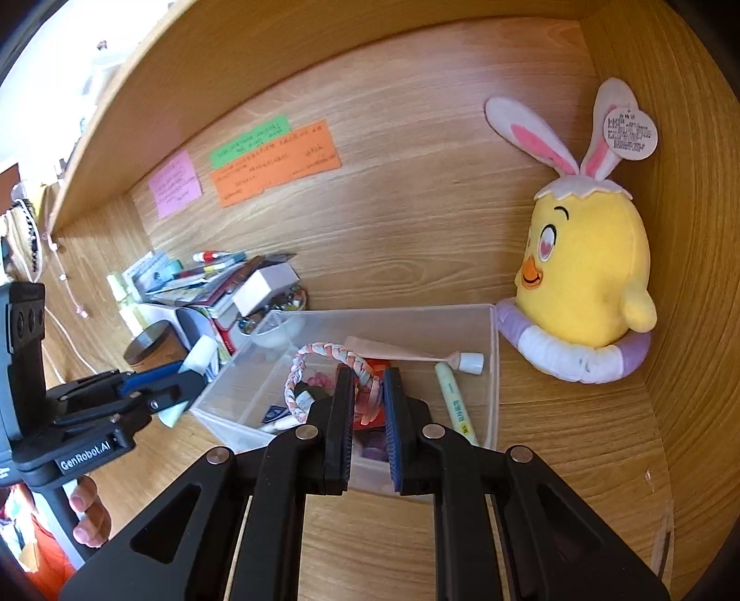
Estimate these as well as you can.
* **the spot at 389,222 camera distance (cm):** 33.6
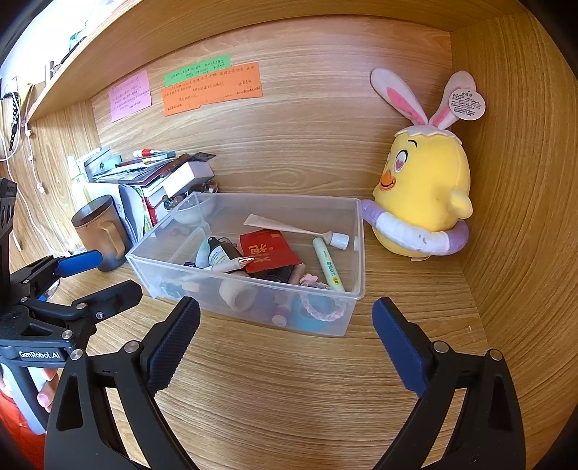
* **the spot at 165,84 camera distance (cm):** 31.0
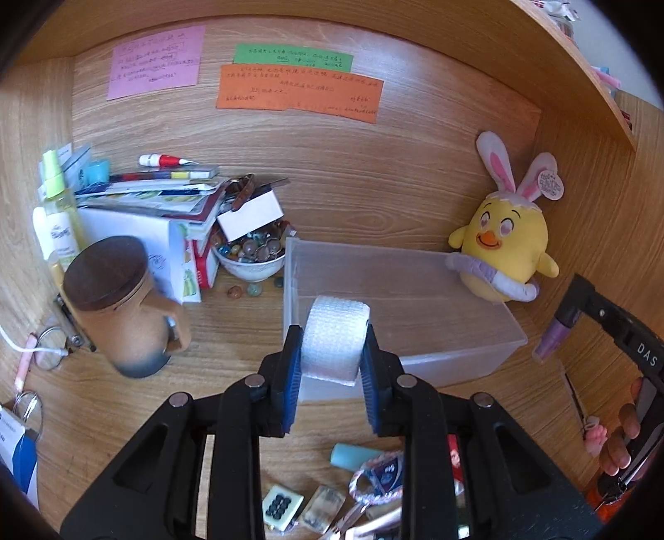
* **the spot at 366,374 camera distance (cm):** 8.7
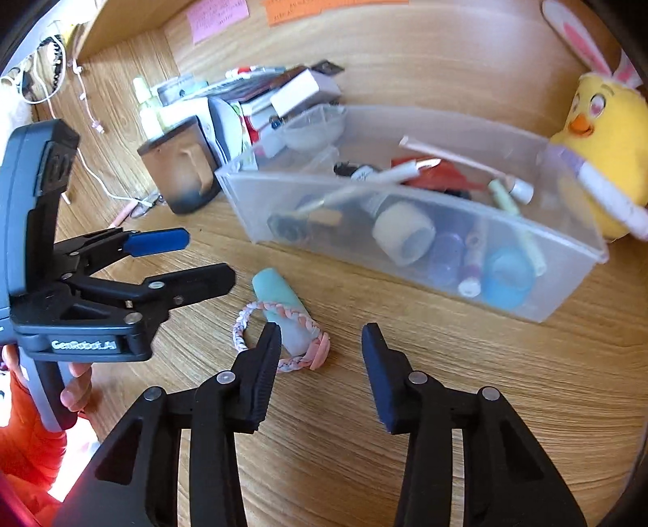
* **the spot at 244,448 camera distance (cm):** 11.3
